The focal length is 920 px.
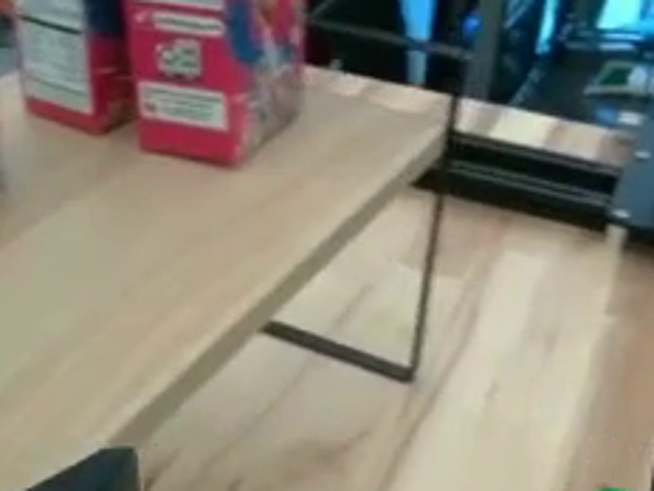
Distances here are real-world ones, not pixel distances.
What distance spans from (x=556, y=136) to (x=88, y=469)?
75.6cm

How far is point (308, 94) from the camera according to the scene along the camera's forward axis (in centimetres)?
44.4

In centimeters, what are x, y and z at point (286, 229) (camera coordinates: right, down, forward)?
(-1.5, -0.5, 32.8)

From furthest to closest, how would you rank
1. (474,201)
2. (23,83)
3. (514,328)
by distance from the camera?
(474,201), (514,328), (23,83)

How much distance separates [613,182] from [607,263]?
0.104 meters

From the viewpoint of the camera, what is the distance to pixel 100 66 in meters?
0.375

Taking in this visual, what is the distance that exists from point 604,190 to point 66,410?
55.9cm

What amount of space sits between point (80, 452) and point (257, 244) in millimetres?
114

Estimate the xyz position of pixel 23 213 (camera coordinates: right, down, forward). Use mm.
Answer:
(-109, -11, 328)

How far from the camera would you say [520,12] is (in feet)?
8.022

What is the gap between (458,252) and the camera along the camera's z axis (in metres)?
0.635

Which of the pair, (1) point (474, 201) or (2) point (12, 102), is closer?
(2) point (12, 102)

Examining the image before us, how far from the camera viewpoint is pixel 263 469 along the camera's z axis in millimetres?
434

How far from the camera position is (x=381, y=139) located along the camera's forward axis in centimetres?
40.2

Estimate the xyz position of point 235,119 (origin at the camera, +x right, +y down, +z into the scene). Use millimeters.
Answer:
(-36, -48, 360)

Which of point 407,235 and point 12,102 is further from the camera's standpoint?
point 407,235

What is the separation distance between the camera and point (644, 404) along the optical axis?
49.9 centimetres

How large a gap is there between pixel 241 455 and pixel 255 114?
17.0 cm

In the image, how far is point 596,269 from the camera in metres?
0.629

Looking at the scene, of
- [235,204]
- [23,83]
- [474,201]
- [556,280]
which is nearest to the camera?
[235,204]

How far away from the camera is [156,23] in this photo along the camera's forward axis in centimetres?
34.9

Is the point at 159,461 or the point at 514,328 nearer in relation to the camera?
the point at 159,461

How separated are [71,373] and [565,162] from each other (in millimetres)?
549
